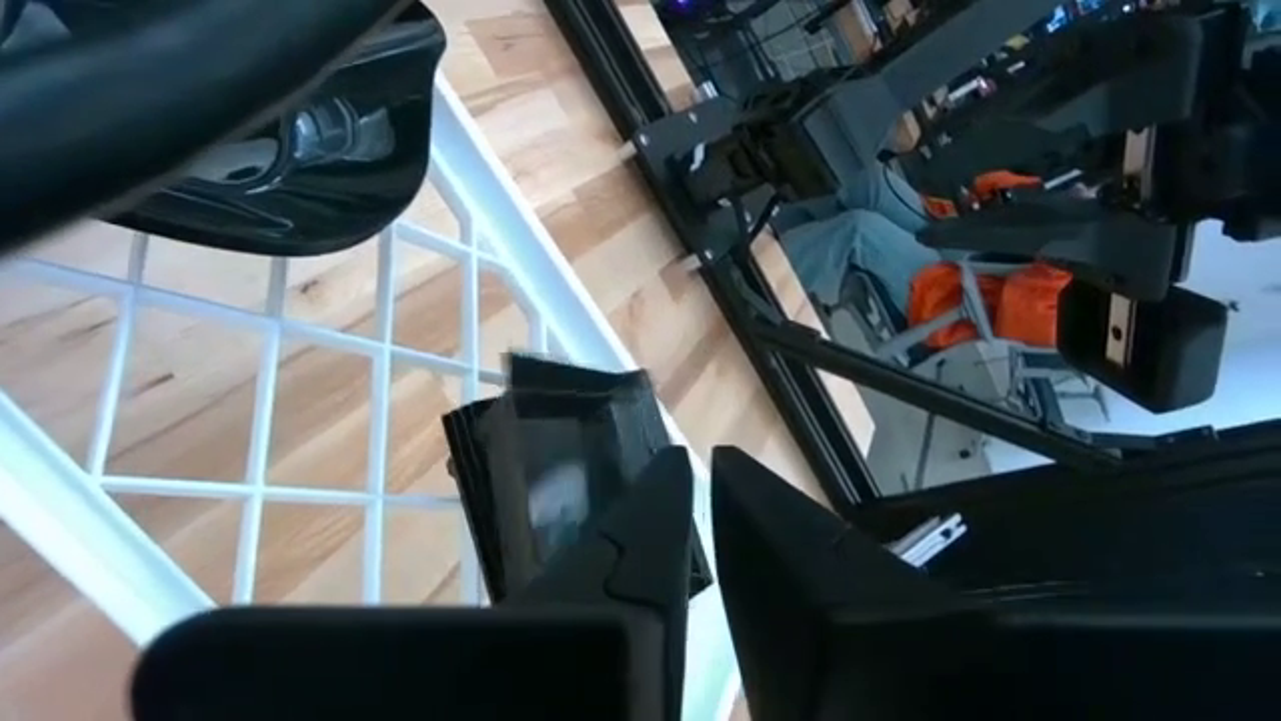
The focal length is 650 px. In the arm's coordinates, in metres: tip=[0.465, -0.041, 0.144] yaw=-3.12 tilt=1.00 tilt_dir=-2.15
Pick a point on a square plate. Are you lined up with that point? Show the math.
Square plate: at (571, 459)
Going straight down, the gripper lands at: (550, 521)
Offset right in the picture ≈ 0.006 m
Offset up in the picture ≈ 0.016 m
Picture right, in the arm's axes = (cos(yaw), sin(yaw)) = (cos(-3.12), sin(-3.12)) = (-1.000, -0.022)
Picture up, in the arm's axes = (-sin(yaw), cos(yaw)) = (0.022, -1.000)
Move = offset right * picture right + offset up * picture up = 0.006 * (-1.000, -0.022) + 0.016 * (0.022, -1.000) = (-0.006, -0.016) m
Target = tip + move = (0.465, -0.041) + (-0.006, -0.016) = (0.459, -0.057) m
Length of the move = sqrt((-0.006)^2 + (-0.016)^2) = 0.017 m
Lined up (within 0.02 m)? 0.017 < 0.02, so yes
